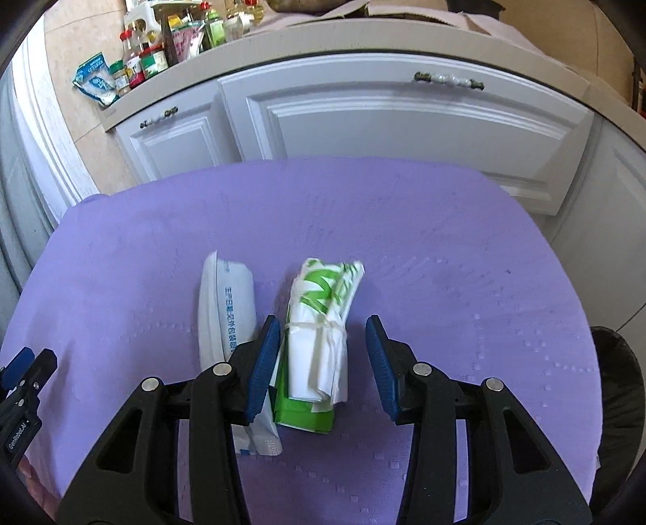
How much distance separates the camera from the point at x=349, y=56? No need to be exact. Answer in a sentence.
The camera is separated from the point at x=349, y=56 by 12 inches.
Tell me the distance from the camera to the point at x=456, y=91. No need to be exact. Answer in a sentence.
From the viewpoint of this photo, the point at x=456, y=91 is 12 inches away.
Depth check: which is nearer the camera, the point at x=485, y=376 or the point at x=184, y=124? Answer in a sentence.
In the comparison between the point at x=485, y=376 and the point at x=184, y=124, the closer to the camera is the point at x=485, y=376.
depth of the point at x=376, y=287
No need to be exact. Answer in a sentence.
In this image, the depth of the point at x=376, y=287 is roughly 6 inches.
